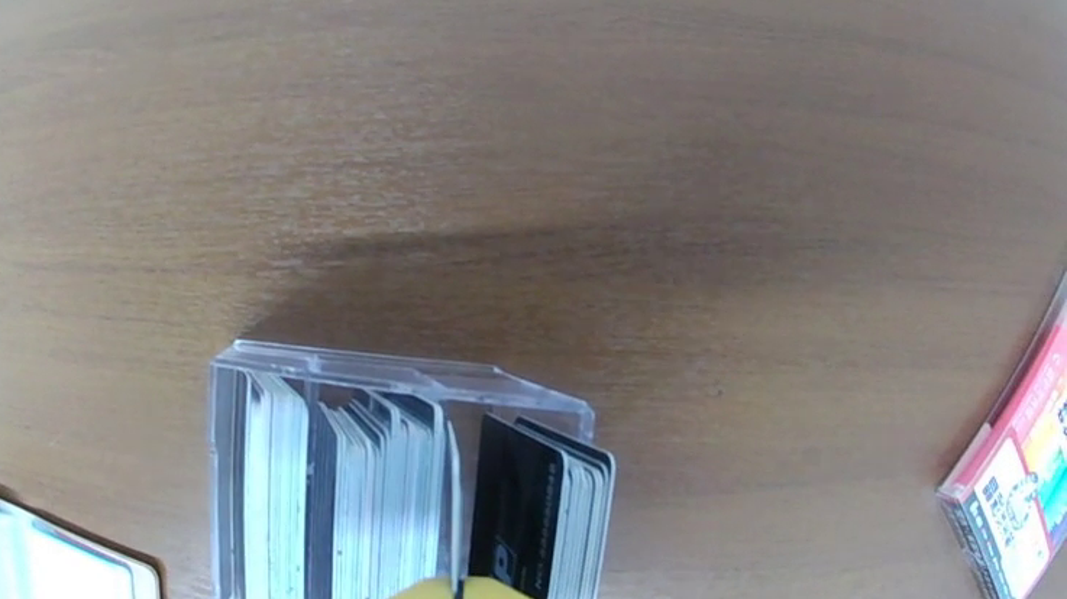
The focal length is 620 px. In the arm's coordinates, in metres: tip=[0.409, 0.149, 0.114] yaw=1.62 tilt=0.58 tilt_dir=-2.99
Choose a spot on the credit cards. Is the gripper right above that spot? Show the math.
Credit cards: pixel (372, 505)
Spot straight below the gripper: (509, 464)
Error right in the picture ≈ -0.029 m
Error up in the picture ≈ 0.002 m
Picture right, in the arm's axes = (cos(yaw), sin(yaw)) = (cos(1.62), sin(1.62)) = (-0.049, 0.999)
Picture up, in the arm's axes = (-sin(yaw), cos(yaw)) = (-0.999, -0.049)
Move = error right × picture right + error up × picture up = -0.029 × (-0.049, 0.999) + 0.002 × (-0.999, -0.049) = (-0.001, -0.029) m
Goal = tip + move = (0.409, 0.149) + (-0.001, -0.029) = (0.408, 0.120) m
Distance to move = √((-0.001)² + (-0.029)²) = 0.029 m
Lined up (within 0.02 m)? 0.029 ≥ 0.02, so no
